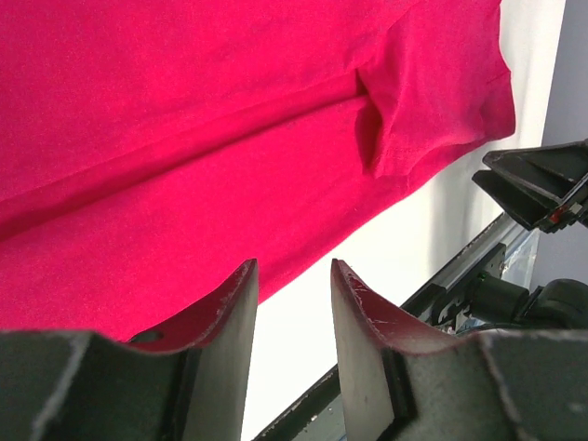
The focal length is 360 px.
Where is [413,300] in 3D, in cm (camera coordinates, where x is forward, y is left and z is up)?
(40.6, -13.4, -8.9)

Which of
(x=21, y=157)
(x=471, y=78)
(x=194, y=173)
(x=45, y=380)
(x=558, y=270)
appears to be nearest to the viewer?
(x=45, y=380)

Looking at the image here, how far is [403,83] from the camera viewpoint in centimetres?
25.7

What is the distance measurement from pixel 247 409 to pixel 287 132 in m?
0.201

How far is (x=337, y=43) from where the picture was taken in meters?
0.221

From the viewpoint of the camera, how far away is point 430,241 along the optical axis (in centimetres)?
39.6

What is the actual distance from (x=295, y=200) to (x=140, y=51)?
120 millimetres

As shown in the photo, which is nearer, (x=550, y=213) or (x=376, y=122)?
(x=376, y=122)

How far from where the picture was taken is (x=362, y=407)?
8.0 centimetres

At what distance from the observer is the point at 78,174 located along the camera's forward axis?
0.150 meters

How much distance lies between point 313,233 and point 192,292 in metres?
0.090

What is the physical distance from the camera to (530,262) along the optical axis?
0.714m

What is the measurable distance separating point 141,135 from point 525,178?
12.98 inches

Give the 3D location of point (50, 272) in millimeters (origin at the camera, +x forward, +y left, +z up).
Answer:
(153, 103, -22)

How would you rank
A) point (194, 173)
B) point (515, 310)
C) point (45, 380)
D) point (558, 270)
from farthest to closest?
point (558, 270) > point (515, 310) > point (194, 173) > point (45, 380)

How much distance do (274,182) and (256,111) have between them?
0.043 metres

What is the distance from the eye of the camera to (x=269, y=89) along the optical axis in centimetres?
19.7

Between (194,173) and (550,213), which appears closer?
(194,173)

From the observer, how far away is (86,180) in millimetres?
153

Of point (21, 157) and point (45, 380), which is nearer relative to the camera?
point (45, 380)

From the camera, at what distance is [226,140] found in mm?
192

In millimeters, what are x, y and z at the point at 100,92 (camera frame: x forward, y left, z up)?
(143, 76, 51)

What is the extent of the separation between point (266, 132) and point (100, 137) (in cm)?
8.6
